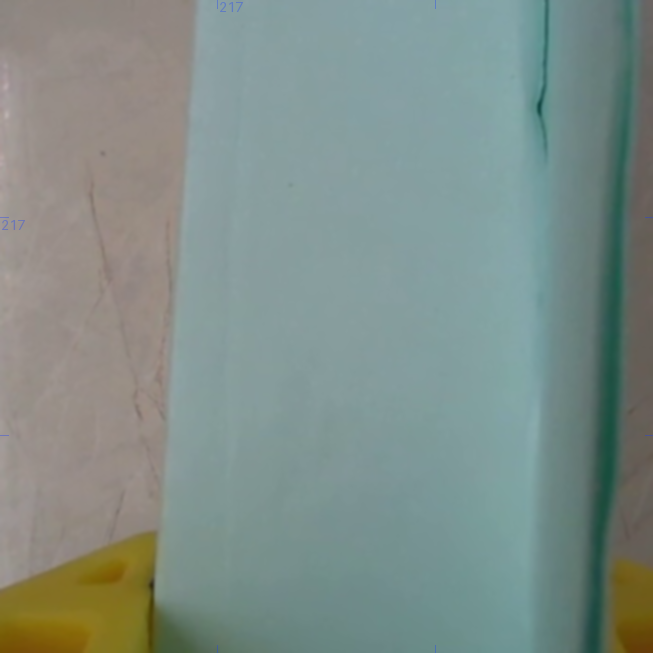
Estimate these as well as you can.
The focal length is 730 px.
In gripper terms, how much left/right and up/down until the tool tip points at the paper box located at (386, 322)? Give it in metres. Right 0.003 metres, then up 0.041 metres
